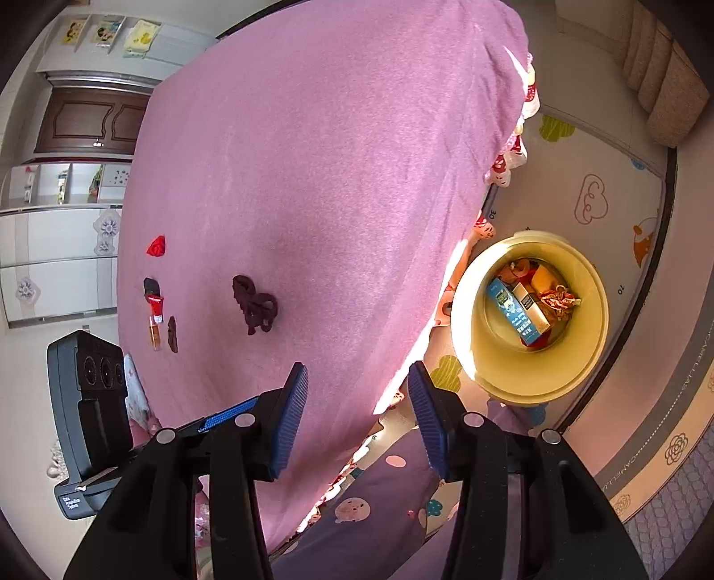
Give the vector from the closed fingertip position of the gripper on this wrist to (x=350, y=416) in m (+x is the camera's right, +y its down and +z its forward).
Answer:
(-0.009, 0.149, 0.279)

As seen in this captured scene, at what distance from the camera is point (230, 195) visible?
14.73 inches

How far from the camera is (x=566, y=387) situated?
1.099 ft

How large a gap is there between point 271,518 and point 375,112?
0.831 meters

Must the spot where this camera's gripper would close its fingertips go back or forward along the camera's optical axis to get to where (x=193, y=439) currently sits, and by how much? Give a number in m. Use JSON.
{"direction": "back", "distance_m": 0.064}

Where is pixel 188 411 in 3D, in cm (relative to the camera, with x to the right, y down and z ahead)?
(-50.4, 33.9, 66.7)

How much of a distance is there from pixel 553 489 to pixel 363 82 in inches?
12.54

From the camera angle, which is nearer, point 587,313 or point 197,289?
point 587,313

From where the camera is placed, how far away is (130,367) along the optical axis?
1240 mm

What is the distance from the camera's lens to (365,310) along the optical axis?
0.280 meters

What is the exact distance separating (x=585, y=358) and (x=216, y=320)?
0.644 m

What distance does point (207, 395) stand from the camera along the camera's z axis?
52.4 cm

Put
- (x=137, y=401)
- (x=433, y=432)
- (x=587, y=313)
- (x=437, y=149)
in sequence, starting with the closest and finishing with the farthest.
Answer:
1. (x=433, y=432)
2. (x=437, y=149)
3. (x=587, y=313)
4. (x=137, y=401)

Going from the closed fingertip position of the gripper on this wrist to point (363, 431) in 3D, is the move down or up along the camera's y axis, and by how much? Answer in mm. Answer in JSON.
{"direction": "down", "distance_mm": 234}

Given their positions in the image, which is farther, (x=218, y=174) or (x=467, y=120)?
(x=218, y=174)

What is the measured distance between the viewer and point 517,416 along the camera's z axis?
56.0 centimetres

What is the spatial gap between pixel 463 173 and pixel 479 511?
0.320 m

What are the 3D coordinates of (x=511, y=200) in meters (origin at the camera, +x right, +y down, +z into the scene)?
(0.395, -0.250, 0.578)

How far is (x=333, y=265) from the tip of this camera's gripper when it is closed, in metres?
0.160

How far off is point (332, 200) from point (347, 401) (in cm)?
26.2

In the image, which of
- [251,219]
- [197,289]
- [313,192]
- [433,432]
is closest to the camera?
[433,432]

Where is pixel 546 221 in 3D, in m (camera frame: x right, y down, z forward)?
(0.472, -0.193, 0.534)

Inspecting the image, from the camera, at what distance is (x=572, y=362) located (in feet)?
1.223

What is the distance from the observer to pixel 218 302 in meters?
0.423

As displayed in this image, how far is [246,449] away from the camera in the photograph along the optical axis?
65mm

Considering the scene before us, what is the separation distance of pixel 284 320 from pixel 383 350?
0.135m
